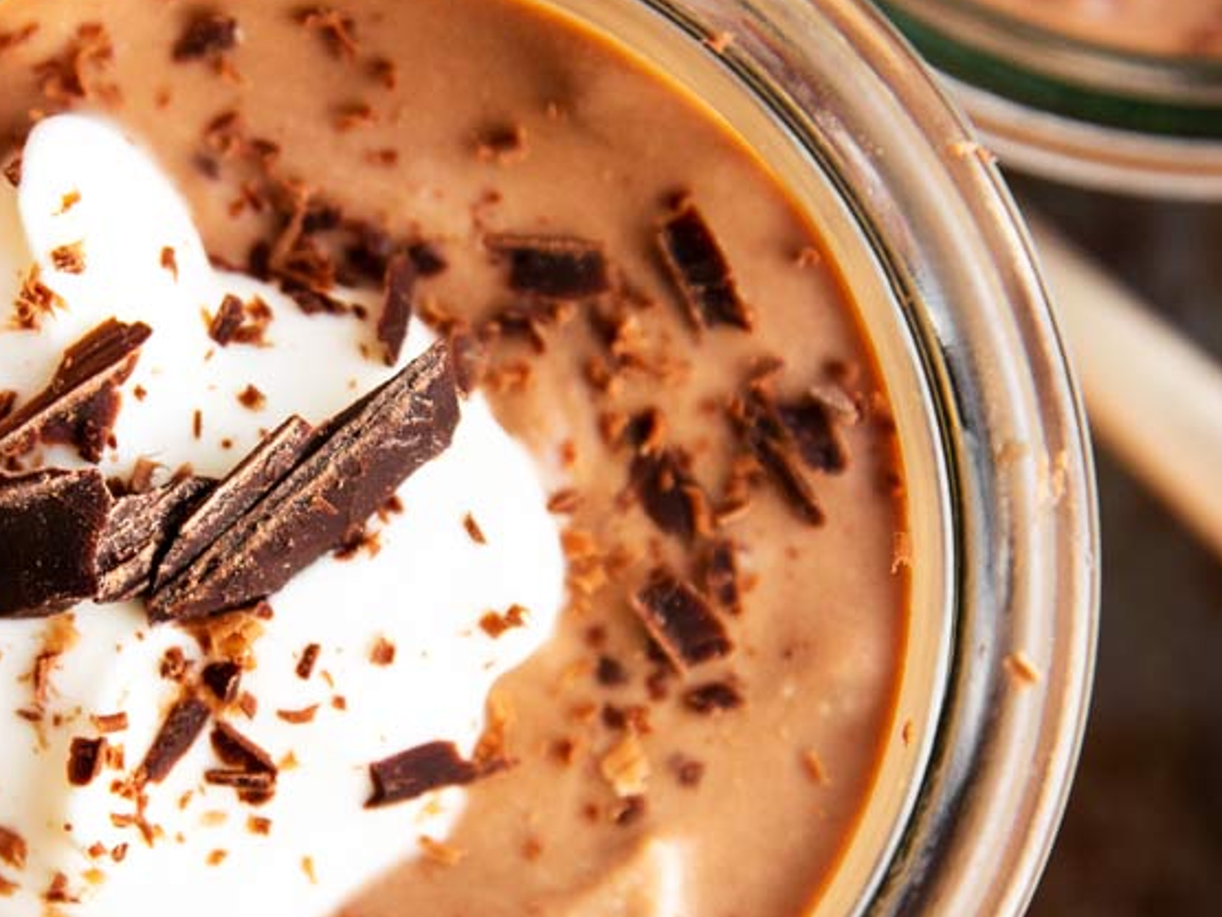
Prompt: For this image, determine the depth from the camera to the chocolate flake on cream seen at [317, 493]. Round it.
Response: approximately 23 centimeters

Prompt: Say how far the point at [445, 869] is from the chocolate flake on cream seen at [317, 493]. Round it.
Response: approximately 2 centimeters

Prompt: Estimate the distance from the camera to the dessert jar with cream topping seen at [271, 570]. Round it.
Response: approximately 23 centimeters

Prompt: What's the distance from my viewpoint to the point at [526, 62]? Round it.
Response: approximately 24 centimeters

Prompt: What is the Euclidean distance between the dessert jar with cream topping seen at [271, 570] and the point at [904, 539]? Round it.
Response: approximately 3 centimeters

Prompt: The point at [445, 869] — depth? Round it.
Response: approximately 24 centimeters

